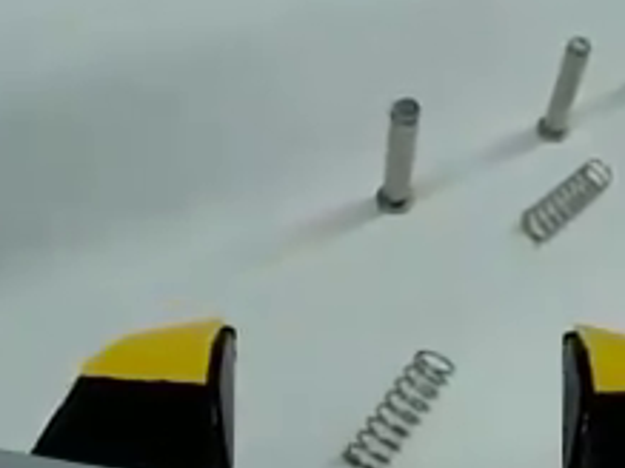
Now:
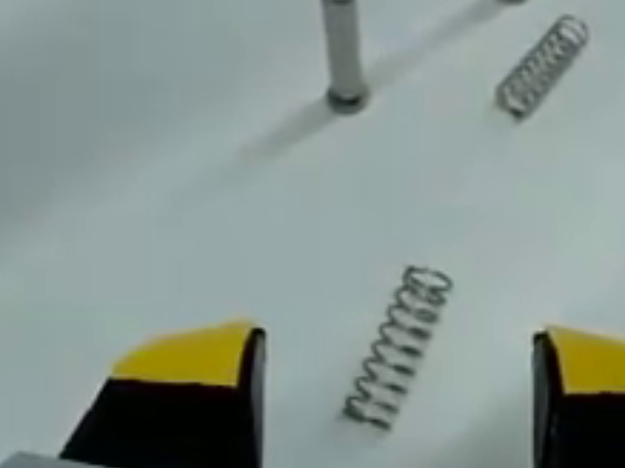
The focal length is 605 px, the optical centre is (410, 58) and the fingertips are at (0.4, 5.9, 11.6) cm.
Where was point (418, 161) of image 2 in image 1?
[444, 265]
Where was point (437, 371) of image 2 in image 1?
[430, 435]
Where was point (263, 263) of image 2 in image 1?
[288, 330]
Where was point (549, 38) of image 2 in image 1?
[576, 177]
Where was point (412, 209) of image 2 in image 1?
[430, 304]
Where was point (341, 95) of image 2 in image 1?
[389, 196]
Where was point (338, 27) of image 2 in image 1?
[399, 143]
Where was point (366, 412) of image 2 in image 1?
[362, 459]
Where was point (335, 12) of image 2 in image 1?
[399, 131]
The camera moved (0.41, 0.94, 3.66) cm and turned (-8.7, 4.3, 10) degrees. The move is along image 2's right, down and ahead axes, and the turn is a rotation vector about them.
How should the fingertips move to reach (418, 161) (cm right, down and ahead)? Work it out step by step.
In image 1: (444, 265)
Lens distortion: small
With the camera's turn undone = (444, 265) rotated by (8.7, -4.3, -10) degrees = (424, 162)
Parallax in x = 424 - 418 = 6 px, too small to triangulate
Estimated depth: about 21.5 cm
Right of the camera = (x - centre x) * depth / focal length = (418 - 410) * 21.5 / 605 = 0.3 cm
Down from the camera = (y - centre y) * depth / focal length = (161 - 58) * 21.5 / 605 = 3.7 cm
From the fingertips = (right, down, depth) - fingertips = (0.3, 3.7, 21.5) - (0.4, 5.9, 11.6) = (-0.1, -2.2, 9.9) cm
Between the fingers? no
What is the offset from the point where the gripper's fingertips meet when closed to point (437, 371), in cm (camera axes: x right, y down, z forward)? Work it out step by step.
In image 1: (430, 435)
Lens distortion: too large to triangulate
Estimated depth: about 16.3 cm
Right of the camera: about 0.8 cm
Down from the camera: about 9.3 cm
From the fingertips = (right, down, depth) - fingertips = (0.8, 9.3, 16.3) - (0.4, 5.9, 11.6) = (0.4, 3.4, 4.7) cm
Between the fingers? no
